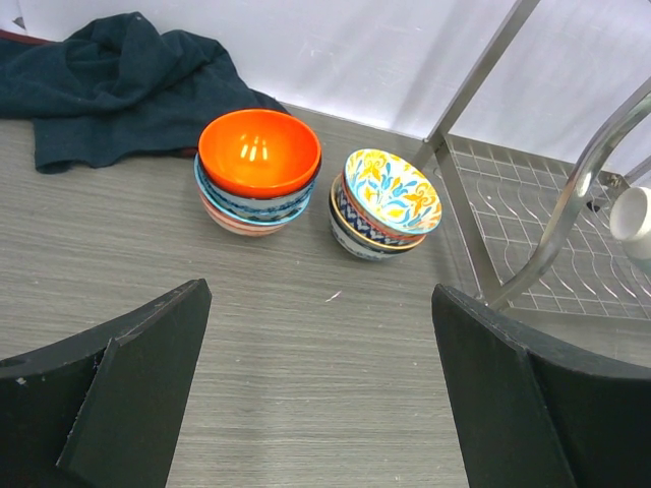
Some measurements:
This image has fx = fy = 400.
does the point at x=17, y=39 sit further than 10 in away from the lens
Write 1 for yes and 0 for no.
1
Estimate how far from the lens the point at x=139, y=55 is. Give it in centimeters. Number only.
45.1
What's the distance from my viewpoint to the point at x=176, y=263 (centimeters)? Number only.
40.5
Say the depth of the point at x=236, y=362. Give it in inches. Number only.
14.5
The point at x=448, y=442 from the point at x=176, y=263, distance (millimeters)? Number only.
324
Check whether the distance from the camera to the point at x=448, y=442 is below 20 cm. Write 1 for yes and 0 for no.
0
